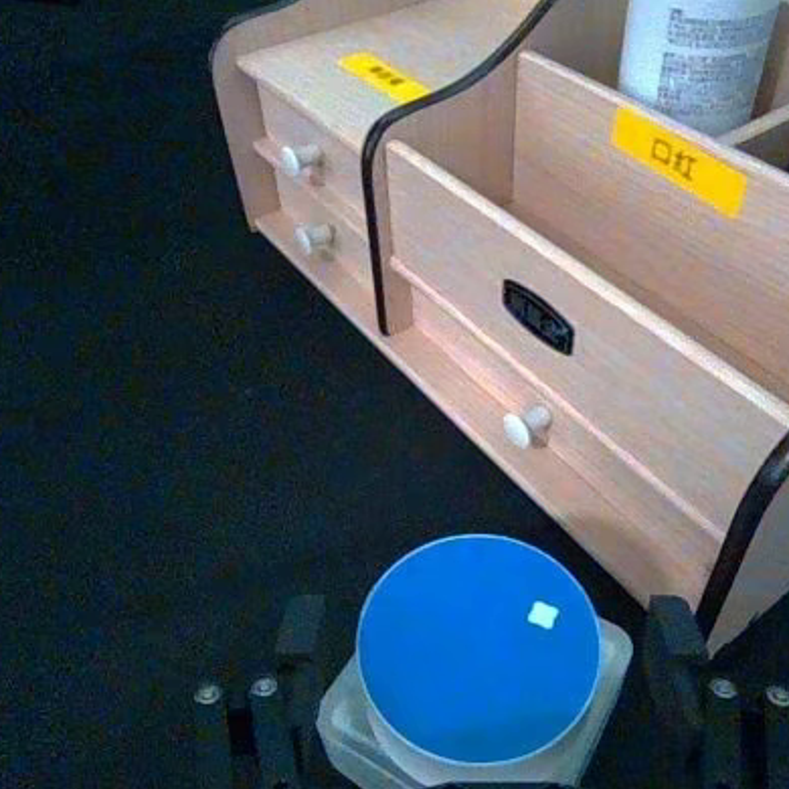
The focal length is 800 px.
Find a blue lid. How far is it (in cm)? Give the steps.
Pixel: (480, 632)
Opposite edges: (359, 650), (599, 650)
Size in the image = 599 - 359 = 240 px
True size ≈ 5.1 cm
Depth = focal length · true size / size in the image = 800 · 5.1 / 240 = 17.0 cm
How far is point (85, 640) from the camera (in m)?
0.24
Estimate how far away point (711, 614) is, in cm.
19.8
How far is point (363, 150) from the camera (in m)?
0.26
